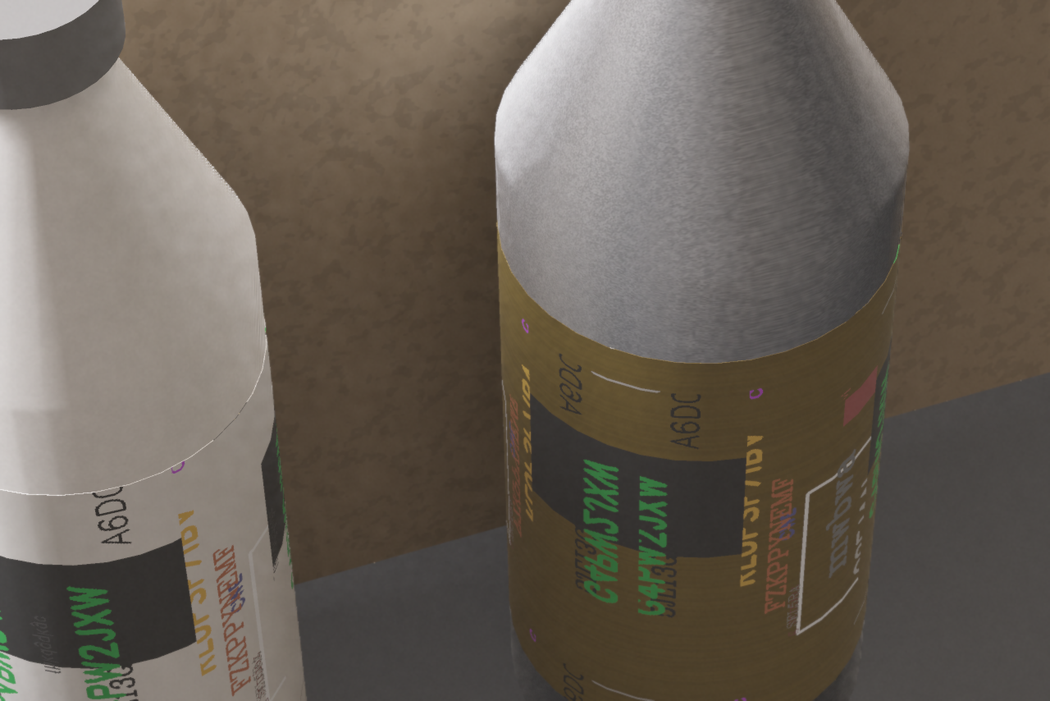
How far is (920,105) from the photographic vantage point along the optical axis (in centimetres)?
59.1

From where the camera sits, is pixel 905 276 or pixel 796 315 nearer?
pixel 796 315

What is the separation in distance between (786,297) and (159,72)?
0.109 metres

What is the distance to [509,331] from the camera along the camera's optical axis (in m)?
0.537

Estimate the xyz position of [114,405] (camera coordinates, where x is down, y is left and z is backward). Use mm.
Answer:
(8, 61, -478)

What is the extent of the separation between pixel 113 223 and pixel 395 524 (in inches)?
6.58

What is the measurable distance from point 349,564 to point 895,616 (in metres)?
0.106

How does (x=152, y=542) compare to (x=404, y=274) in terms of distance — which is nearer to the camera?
(x=152, y=542)

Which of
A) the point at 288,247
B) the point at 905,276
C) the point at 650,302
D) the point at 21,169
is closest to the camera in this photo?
the point at 21,169

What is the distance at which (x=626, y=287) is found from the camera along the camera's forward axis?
500 millimetres

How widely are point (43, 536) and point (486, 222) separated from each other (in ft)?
0.375

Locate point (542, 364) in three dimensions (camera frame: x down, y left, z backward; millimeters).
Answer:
(2, -3, -527)

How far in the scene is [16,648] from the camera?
1.709 ft

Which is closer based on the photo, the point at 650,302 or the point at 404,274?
the point at 650,302

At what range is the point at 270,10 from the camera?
52.2cm

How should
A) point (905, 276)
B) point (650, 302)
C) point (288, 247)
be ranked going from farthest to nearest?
point (905, 276) → point (288, 247) → point (650, 302)

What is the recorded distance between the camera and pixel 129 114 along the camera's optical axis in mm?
469

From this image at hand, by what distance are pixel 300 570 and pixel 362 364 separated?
0.180 ft

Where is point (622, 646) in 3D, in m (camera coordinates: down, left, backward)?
(0.052, -0.017, -0.565)

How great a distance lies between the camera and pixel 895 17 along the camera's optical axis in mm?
573

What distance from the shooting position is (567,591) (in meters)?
0.564

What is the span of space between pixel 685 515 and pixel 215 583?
0.259 ft

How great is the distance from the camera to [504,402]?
557 mm
